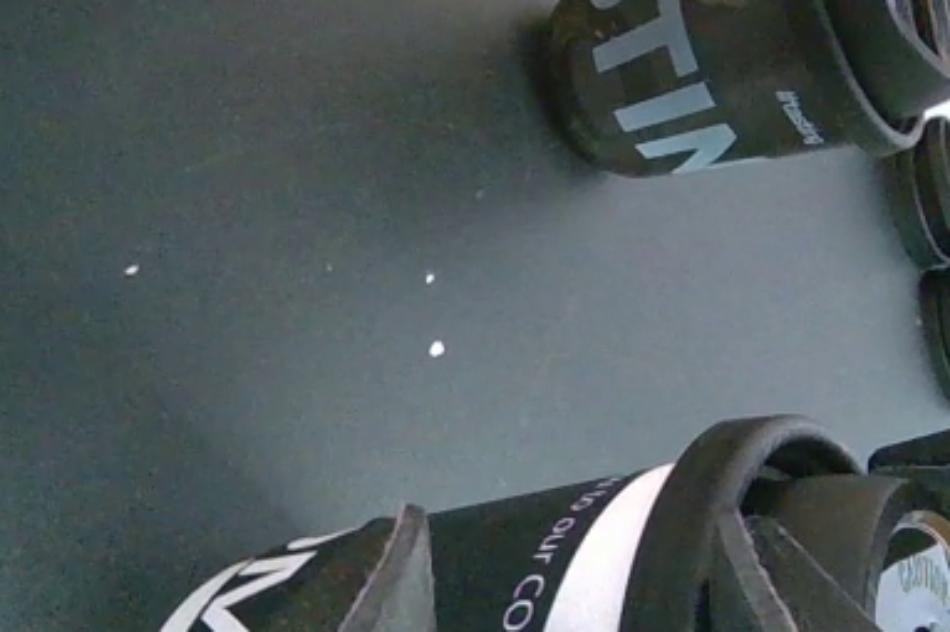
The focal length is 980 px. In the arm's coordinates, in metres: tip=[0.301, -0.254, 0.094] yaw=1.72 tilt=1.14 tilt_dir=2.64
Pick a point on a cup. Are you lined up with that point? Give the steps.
Cup: at (780, 23)
Going straight down, the gripper lands at: (56, 576)
Offset right in the image ≈ 0.116 m
Offset up in the image ≈ 0.131 m
Image right, in the arm's axes = (cos(yaw), sin(yaw)) = (cos(1.72), sin(1.72)) = (-0.149, 0.989)
Image up, in the arm's axes = (-sin(yaw), cos(yaw)) = (-0.989, -0.149)
Move = offset right · image right + offset up · image up = 0.116 · (-0.149, 0.989) + 0.131 · (-0.989, -0.149) = (-0.147, 0.095) m
New position = tip + move = (0.301, -0.254) + (-0.147, 0.095) = (0.154, -0.159) m
Length of the move = √((-0.147)² + 0.095²) = 0.175 m
Lined up (within 0.02 m)? 0.175 ≥ 0.02, so no
